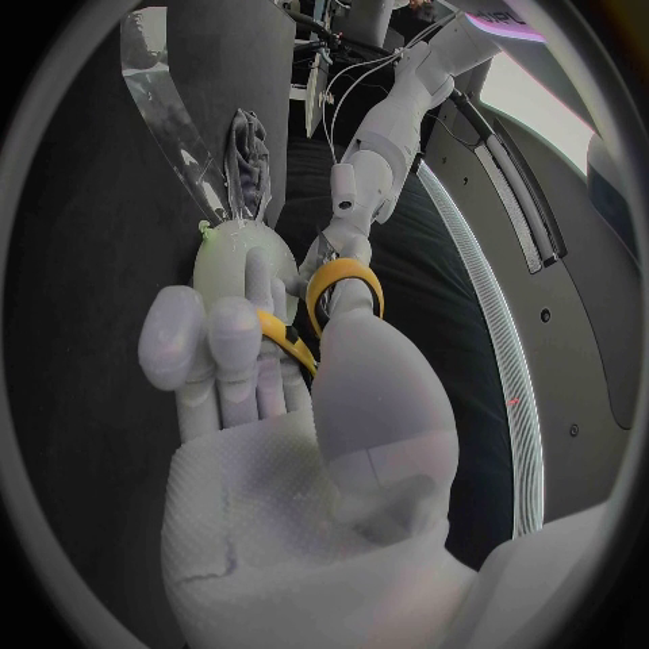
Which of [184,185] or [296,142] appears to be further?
[296,142]

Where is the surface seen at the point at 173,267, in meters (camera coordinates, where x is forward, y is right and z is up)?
(0.185, -0.185, 0.058)

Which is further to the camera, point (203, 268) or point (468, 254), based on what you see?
point (468, 254)

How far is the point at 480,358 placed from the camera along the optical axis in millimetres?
999

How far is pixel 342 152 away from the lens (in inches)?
77.54

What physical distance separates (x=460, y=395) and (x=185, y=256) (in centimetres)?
129.0

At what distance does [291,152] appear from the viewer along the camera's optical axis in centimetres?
178.0

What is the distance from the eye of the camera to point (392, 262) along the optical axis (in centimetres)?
118.9

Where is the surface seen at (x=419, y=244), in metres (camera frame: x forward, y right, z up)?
(1.372, 0.858, 0.550)

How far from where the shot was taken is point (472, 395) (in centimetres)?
87.9

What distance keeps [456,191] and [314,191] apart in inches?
61.52

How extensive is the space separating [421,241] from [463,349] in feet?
2.684

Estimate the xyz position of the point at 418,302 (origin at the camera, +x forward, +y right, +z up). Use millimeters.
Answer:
(1089, 645, 115)

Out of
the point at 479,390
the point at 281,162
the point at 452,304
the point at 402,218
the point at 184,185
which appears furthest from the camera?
the point at 402,218

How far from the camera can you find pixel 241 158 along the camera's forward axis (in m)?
0.268

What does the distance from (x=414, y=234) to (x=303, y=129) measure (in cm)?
189.3

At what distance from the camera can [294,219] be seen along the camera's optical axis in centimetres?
119.3

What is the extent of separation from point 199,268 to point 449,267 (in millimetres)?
1755

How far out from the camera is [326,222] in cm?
122.7

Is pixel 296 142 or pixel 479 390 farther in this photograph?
pixel 296 142

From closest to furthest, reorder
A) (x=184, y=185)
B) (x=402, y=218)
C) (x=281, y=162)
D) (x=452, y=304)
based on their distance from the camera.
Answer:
1. (x=184, y=185)
2. (x=281, y=162)
3. (x=452, y=304)
4. (x=402, y=218)

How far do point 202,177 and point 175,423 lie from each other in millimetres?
290

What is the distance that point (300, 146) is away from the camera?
1.923m
